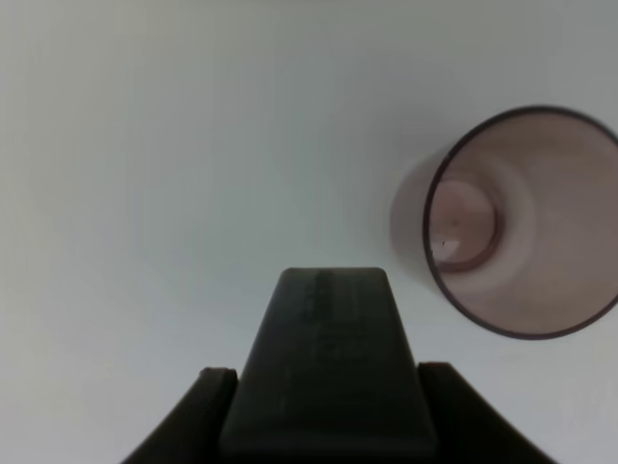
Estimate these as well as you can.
Q: Farther one, the bottle at (329,359) or the surface at (475,121)?
A: Farther: the surface at (475,121)
Q: Find the depth of the surface at (267,90). I need it in millimetres.
A: 249 mm, roughly.
Q: Tell me the distance from the viewpoint to the surface at (212,80). I need it in millimetres.
A: The surface at (212,80) sits about 248 mm away.
Q: How distant is the bottle at (329,359) from the surface at (362,429) (millimetres)?
A: Roughly 23 mm.
Q: How far is the surface at (40,329) from where the picture was taken (millimetres)?
A: 254 mm.
Q: Which is the far one, the surface at (365,414) or the surface at (309,21)?
A: the surface at (309,21)
Q: The surface at (212,80) from the surface at (267,90), distance (millimetres)?
A: It's about 23 mm.
